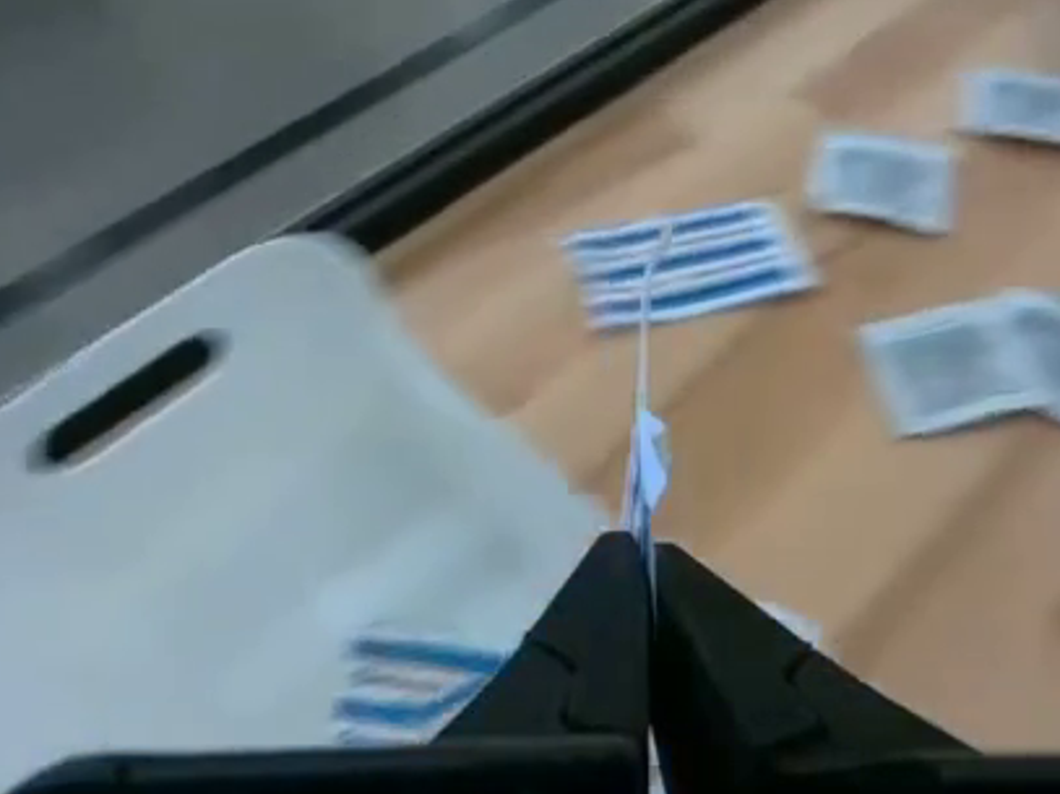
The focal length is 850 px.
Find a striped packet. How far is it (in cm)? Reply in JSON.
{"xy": [733, 264], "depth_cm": 33.2}
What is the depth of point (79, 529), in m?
0.242
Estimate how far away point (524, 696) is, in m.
0.066
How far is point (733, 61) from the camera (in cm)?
40.4
